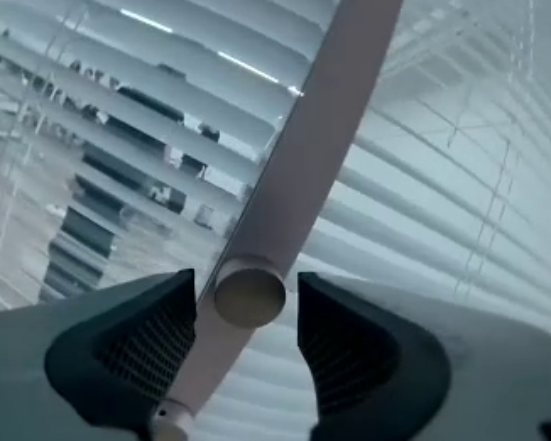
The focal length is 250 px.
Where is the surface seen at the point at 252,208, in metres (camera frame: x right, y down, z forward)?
(-0.010, -0.005, 0.113)

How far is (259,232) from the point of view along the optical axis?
0.382 feet

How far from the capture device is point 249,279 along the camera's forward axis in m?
0.11

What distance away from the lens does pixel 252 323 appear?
0.365 ft

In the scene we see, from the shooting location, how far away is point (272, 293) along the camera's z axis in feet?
0.36

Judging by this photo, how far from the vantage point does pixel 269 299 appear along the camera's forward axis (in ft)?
0.36

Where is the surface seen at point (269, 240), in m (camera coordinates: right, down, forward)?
(-0.003, 0.009, 0.118)

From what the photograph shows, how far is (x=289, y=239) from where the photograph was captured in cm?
12.0

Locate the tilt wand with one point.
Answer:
[340, 66]

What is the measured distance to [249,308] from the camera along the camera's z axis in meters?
0.11

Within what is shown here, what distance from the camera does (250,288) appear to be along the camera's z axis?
10.7 centimetres
